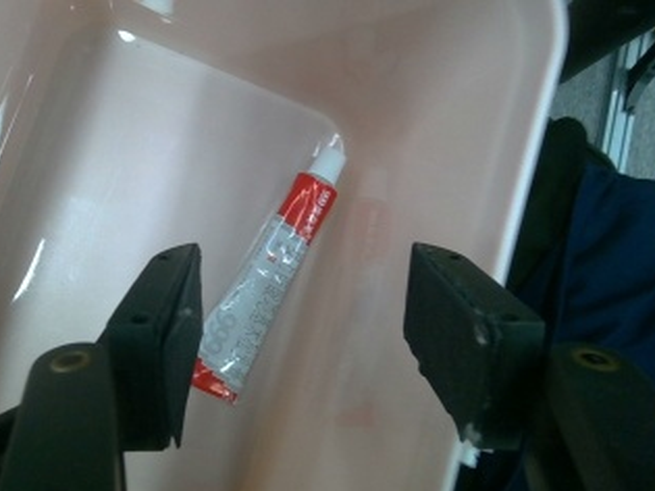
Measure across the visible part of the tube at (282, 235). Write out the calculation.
Physical size: about 13.0 cm
Edges: (206, 392), (325, 147)
Apparent size = sqrt((325 - 206)^2 + (392 - 147)^2) = 272 px
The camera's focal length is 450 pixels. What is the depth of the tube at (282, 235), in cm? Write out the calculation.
Distance from the camera = focal length * physical size / apparent size = 450 * 13.0 / 272 = 21.5 cm
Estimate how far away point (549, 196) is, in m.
0.31
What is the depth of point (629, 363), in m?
0.06
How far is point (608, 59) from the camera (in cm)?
114.5
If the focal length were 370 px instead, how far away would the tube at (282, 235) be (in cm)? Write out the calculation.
Distance from the camera = focal length * physical size / apparent size = 370 * 13.0 / 272 = 17.7 cm
